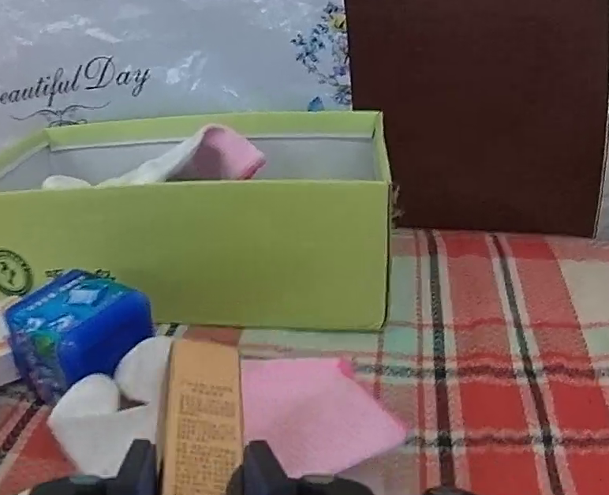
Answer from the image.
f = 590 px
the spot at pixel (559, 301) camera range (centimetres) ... 34.8
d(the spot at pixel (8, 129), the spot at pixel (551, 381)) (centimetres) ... 46.4
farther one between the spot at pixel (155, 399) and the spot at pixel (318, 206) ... spot at pixel (318, 206)
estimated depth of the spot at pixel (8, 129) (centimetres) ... 46.6
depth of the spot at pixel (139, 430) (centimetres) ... 18.5
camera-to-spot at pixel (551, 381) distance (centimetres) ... 28.5
